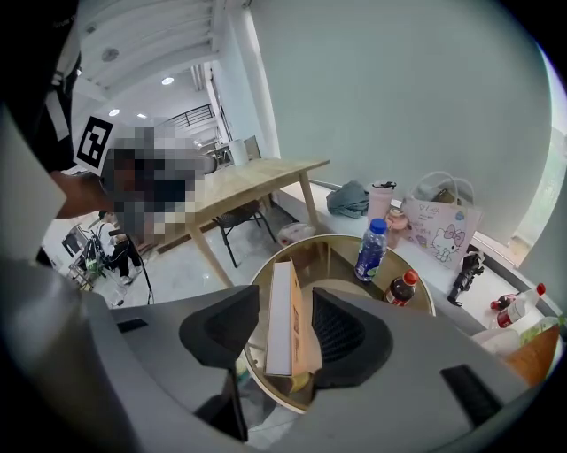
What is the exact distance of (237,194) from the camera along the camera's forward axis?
0.45m

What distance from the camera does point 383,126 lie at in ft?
1.55

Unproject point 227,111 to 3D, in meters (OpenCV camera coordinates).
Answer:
(-1.278, -2.386, 2.246)

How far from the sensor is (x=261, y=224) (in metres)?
1.61

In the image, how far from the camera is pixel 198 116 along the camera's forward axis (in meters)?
4.82

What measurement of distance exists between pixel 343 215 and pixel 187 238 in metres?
2.10

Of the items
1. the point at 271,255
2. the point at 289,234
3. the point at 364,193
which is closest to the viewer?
the point at 364,193

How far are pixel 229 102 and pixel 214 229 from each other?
2.25 metres

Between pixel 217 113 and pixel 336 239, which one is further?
pixel 217 113

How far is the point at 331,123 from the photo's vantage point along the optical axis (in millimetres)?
710

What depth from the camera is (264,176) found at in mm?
552

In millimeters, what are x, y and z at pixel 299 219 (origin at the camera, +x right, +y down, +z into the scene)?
(118, -22, 1291)

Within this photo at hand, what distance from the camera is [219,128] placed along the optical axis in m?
5.34

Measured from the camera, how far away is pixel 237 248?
4.489 ft

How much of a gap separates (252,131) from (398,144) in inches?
60.80

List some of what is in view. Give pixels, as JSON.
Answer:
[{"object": "book", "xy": [282, 318]}]

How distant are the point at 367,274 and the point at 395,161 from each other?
556 mm

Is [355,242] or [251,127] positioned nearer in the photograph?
[355,242]
